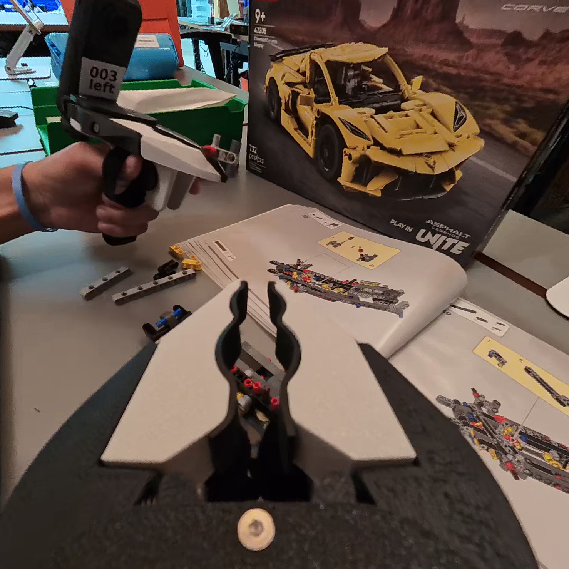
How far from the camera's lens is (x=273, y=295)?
12.6cm

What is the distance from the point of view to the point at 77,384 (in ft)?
0.737

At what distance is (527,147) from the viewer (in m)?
0.311

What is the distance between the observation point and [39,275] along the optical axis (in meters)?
0.317

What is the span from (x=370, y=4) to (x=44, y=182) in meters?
0.367

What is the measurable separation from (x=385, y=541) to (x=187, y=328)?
7.6 centimetres

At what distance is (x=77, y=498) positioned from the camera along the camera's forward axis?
0.051m

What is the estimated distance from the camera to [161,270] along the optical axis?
0.329 meters

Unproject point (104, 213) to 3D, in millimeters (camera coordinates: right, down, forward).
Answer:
(-170, -64, 287)

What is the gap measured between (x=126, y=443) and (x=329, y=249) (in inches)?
13.82

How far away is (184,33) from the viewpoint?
4.406 ft

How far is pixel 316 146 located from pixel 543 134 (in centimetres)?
24.7

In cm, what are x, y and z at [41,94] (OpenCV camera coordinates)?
(-40.0, -30.5, 51.3)

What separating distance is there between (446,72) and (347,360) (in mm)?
353

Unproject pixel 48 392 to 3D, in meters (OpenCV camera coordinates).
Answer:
(-0.180, 0.084, 0.216)

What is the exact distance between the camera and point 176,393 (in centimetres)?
7.4

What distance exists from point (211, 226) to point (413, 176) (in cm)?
25.3

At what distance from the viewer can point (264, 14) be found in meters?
0.439
